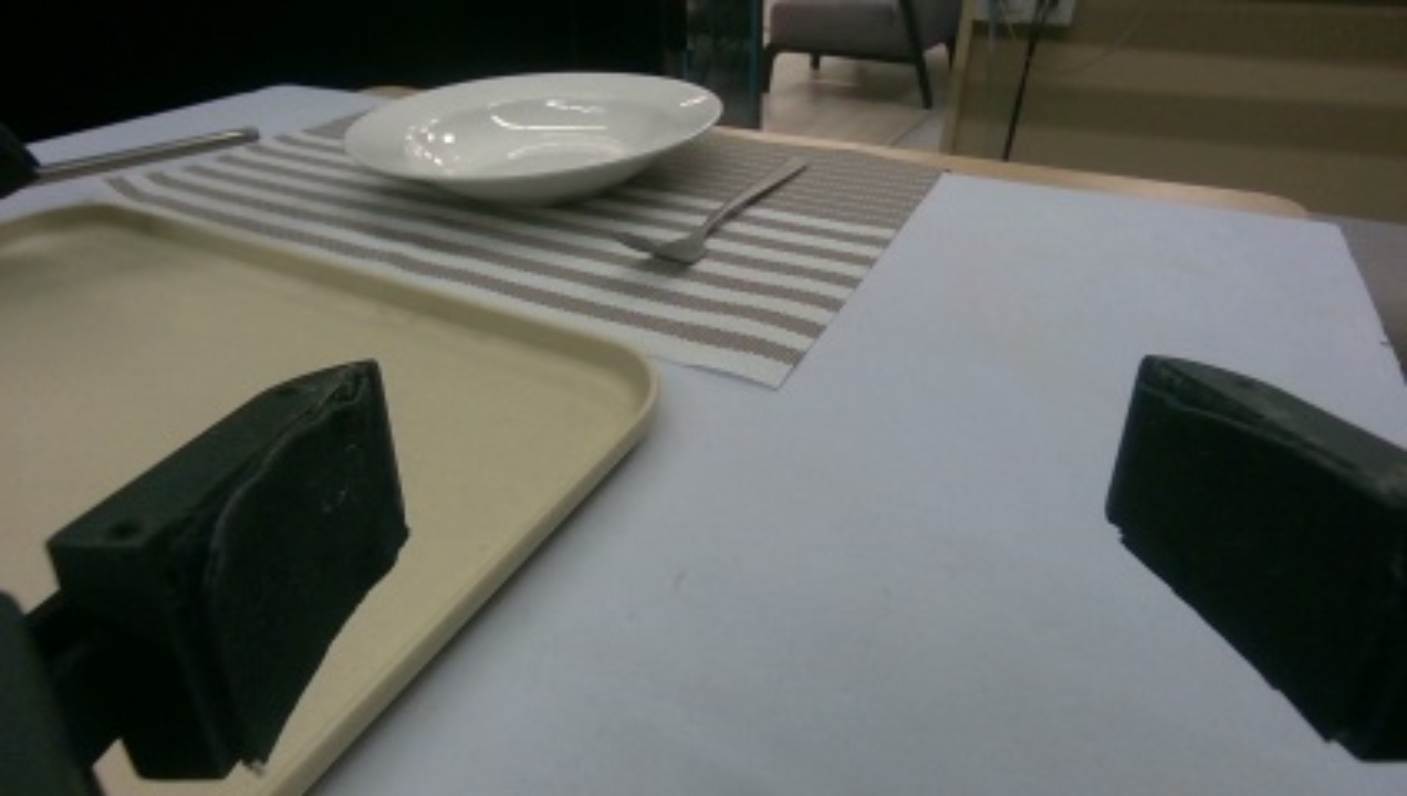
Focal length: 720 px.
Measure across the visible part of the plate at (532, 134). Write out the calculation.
True size ≈ 19.6 cm
Edges: (346, 137), (698, 137)
Apparent size = 698 − 346 = 352 px
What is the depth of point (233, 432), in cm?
6.8
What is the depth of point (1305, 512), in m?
0.065
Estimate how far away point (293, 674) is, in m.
0.067
